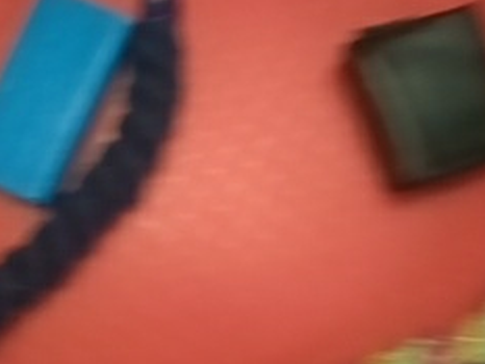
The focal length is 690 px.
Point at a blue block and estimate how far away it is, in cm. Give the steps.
Location: (46, 90)
Edge pixels: (0, 71), (93, 117)
Size in the image = √((93 - 0)² + (117 - 71)²) = 104 px
True size ≈ 3.3 cm
Distance = focal length · true size / size in the image = 690 · 3.3 / 104 = 21.9 cm
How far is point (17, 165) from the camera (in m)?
0.215
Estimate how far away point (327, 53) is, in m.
0.235
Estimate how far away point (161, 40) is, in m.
0.224
